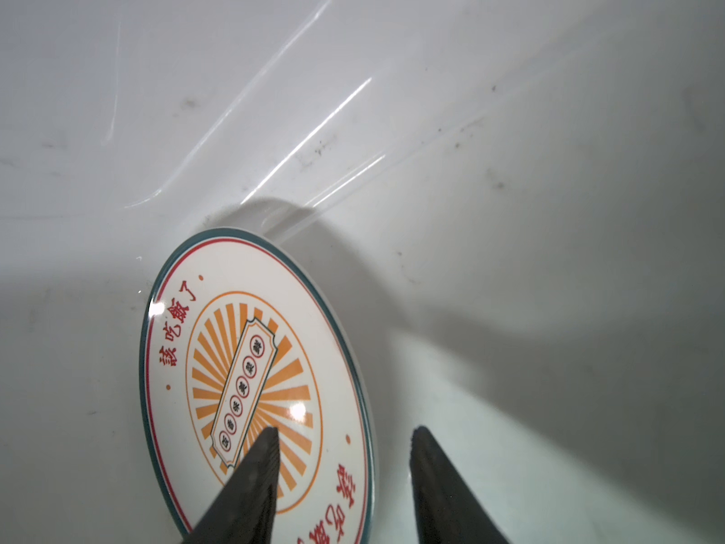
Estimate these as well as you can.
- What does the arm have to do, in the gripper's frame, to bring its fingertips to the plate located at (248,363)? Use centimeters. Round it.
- Left by 5 centimetres, down by 3 centimetres, forward by 7 centimetres.
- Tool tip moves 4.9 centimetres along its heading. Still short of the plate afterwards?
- Yes.
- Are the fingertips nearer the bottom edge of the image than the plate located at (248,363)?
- Yes.
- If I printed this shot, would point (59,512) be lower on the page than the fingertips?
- Yes.
